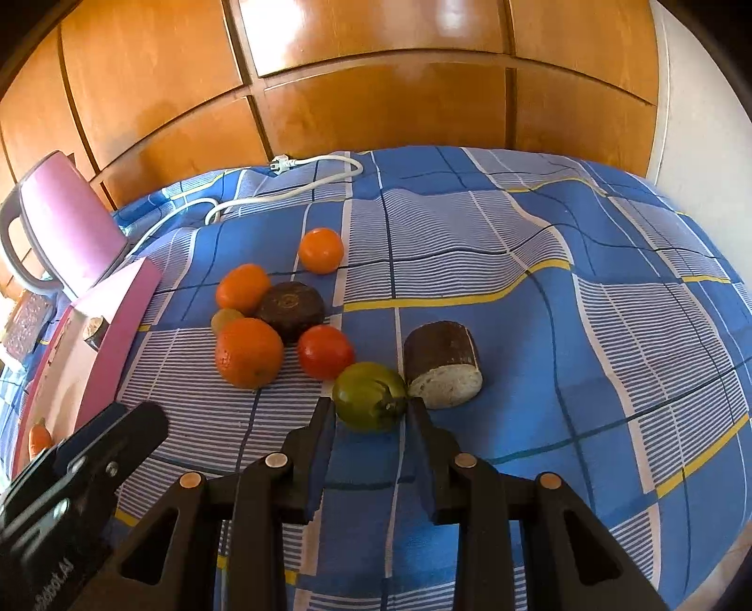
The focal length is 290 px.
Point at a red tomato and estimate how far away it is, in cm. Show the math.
Position in the image: (325, 351)
Endpoints: (303, 370), (343, 334)
Span in pixels = √((343 - 303)² + (370 - 334)²) = 54 px
Actual span ≈ 2.9 cm
Distance = focal length × actual span / span in pixels = 290 × 2.9 / 54 = 15.6 cm
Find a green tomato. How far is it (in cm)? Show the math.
Position in the image: (369, 393)
Endpoints: (332, 396), (406, 396)
Span in pixels = 406 - 332 = 74 px
Actual span ≈ 3.2 cm
Distance = focal length × actual span / span in pixels = 290 × 3.2 / 74 = 12.5 cm
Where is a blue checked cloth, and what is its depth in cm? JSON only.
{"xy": [607, 317], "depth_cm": 15.1}
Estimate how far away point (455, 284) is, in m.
0.189
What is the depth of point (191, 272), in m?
0.252
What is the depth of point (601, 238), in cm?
20.3
